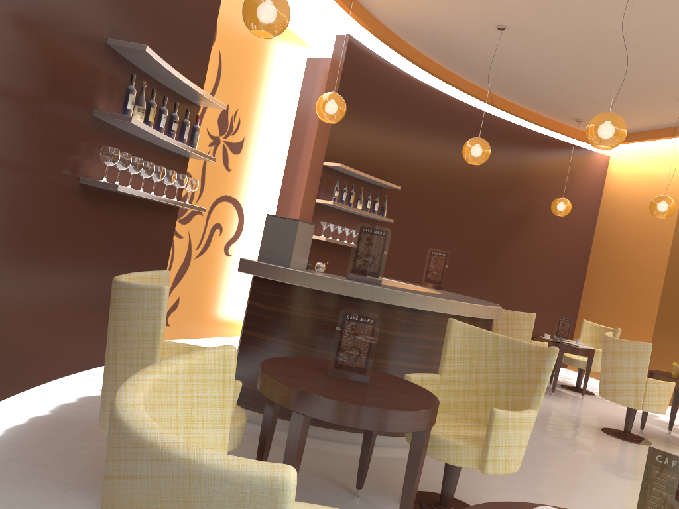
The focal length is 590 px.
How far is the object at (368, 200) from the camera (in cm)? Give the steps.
Endpoints: (370, 191), (366, 212)
Actual span ≈ 27.4 cm
Apparent span = √((370 − 366)² + (212 − 191)²) = 21 px
Depth = focal length × actual span ÷ apparent span = 590 × 27.4 ÷ 21 = 769.8 cm
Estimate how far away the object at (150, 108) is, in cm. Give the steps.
Endpoints: (155, 89), (148, 125)
Actual span ≈ 26.0 cm
Apparent span = √((155 − 148)² + (125 − 89)²) = 37 px
Depth = focal length × actual span ÷ apparent span = 590 × 26.0 ÷ 37 = 414.6 cm
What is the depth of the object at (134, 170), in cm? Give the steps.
Endpoints: (139, 157), (128, 187)
Actual span ≈ 21.9 cm
Apparent span = √((139 − 128)² + (187 − 157)²) = 32 px
Depth = focal length × actual span ÷ apparent span = 590 × 21.9 ÷ 32 = 403.8 cm
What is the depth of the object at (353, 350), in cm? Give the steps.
Endpoints: (360, 312), (347, 379)
Actual span ≈ 33.2 cm
Apparent span = √((360 − 347)² + (379 − 312)²) = 68 px
Depth = focal length × actual span ÷ apparent span = 590 × 33.2 ÷ 68 = 288.1 cm
